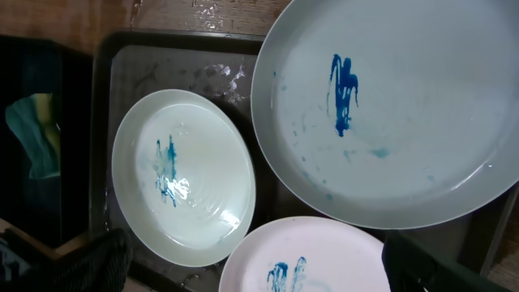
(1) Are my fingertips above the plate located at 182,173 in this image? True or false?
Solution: false
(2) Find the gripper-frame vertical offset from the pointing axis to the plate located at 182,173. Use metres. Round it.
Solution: 0.08 metres down
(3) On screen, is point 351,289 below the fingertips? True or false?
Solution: true
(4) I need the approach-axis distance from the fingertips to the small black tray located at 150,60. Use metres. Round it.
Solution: 0.23 metres
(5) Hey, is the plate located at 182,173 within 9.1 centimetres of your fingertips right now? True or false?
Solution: false
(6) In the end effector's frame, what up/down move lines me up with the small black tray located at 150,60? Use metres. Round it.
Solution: 0.04 metres up
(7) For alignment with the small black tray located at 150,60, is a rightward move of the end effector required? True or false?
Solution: false
